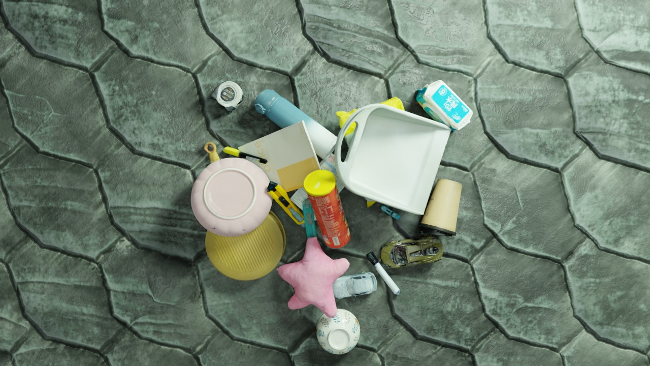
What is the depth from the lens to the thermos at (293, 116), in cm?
111.4
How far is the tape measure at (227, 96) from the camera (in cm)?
113.2
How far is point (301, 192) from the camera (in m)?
1.143
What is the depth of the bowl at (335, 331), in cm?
116.9
